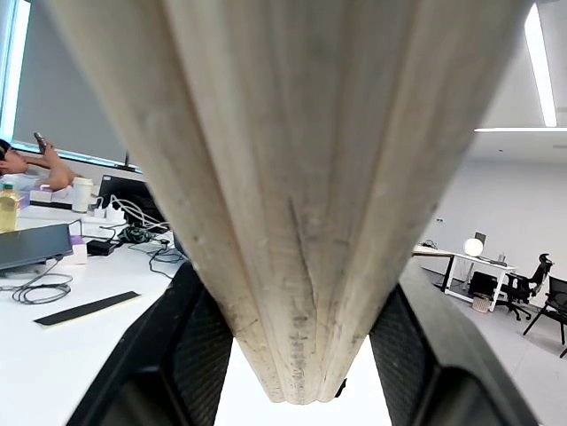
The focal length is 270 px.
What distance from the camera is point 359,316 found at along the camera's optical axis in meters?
0.069

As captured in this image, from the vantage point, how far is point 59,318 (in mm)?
551

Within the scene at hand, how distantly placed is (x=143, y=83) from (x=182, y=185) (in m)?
0.016

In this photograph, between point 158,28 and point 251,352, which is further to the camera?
point 251,352

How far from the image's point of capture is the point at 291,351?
0.082m

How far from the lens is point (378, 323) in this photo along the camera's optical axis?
0.076 m

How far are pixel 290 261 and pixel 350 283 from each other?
0.015 m

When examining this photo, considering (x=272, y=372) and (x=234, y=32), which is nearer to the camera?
(x=234, y=32)

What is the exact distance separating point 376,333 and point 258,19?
78 mm

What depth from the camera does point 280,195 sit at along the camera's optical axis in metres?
0.046

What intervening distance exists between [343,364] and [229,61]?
3.61 inches

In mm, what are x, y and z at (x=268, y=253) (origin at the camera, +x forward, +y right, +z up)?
(55, -5, -5)

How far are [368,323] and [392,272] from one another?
2.2 cm

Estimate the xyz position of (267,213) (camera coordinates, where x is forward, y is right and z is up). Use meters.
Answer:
(0.048, -0.004, 0.003)

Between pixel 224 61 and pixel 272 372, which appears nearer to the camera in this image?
pixel 224 61

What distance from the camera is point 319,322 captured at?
70 mm

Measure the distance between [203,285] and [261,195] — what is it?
33 mm

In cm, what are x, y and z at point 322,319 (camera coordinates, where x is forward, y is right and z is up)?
(6.9, 0.8, -2.3)

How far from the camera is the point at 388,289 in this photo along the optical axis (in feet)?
0.209

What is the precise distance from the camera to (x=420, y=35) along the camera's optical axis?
33 mm

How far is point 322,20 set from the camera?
0.103 ft
